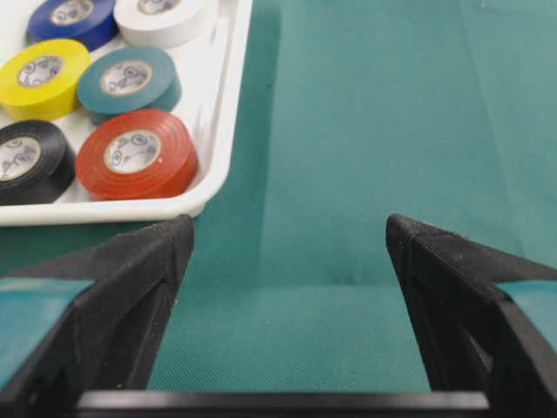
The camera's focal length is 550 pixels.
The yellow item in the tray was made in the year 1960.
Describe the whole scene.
A white tray holding rolls of tape in several colours, including yellow, teal, red-orange and black, sits at the upper left on a green surface. The rest of the surface is empty. Two dark gripper fingers reach in from the bottom corners.
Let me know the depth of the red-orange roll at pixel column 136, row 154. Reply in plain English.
It's roughly 37.3 cm from the lens.
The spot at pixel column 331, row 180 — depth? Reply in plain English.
I'd estimate 34.0 cm.
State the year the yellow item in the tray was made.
1960
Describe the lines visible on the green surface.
Straight fold creases
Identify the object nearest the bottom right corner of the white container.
It is a red-orange roll of tape.
